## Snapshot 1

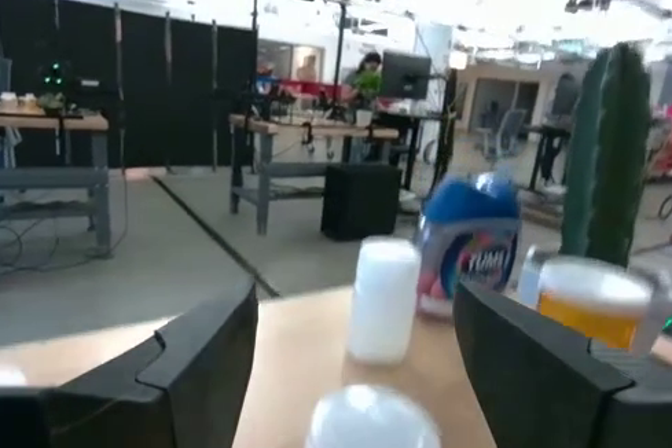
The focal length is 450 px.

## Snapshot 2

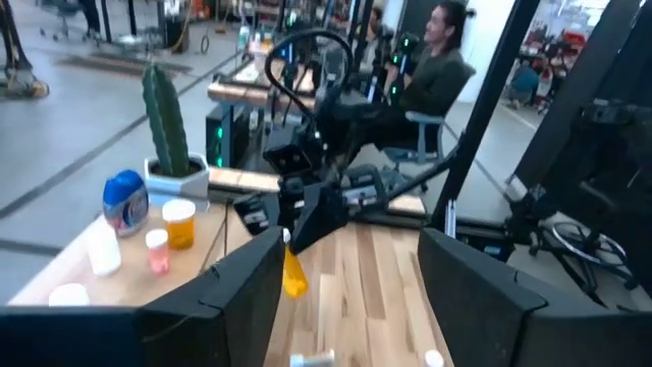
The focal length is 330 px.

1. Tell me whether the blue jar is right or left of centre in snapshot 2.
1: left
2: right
1
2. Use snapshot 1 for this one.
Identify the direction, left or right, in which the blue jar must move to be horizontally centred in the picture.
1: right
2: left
2
